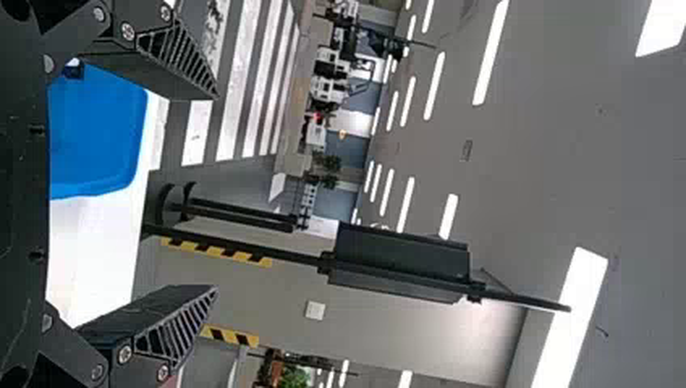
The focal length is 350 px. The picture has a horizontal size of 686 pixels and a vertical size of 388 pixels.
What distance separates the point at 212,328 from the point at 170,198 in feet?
3.106

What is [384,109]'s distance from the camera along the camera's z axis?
904.6cm

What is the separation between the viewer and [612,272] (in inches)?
72.83

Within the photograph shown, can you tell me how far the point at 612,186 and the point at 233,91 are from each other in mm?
2901

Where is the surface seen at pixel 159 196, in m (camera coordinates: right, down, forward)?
(-1.136, 0.028, 2.147)

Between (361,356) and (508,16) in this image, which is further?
(508,16)

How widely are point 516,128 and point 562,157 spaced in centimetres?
77.5

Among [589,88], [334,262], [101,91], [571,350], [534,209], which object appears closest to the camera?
[101,91]

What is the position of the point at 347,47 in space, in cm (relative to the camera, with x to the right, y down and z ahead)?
(6.5, -285.8, 690.3)

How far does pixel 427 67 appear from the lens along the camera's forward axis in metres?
6.610

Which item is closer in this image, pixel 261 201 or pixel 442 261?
pixel 442 261

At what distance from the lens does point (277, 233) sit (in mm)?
2591

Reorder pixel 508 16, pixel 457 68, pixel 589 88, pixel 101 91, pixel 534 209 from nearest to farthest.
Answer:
pixel 101 91 → pixel 589 88 → pixel 534 209 → pixel 508 16 → pixel 457 68

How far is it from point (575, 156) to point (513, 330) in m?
1.286

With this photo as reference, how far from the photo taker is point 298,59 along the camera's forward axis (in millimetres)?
6152

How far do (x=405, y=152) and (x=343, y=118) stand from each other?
2534 mm

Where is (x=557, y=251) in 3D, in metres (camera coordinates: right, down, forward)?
(1.415, 0.395, 2.304)

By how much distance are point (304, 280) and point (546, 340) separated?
1606 mm

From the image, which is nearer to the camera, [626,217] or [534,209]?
[626,217]

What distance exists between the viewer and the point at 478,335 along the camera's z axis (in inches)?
97.45

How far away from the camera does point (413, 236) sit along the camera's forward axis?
180.6cm

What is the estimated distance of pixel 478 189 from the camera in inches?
143.86

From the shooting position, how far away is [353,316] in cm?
242.8
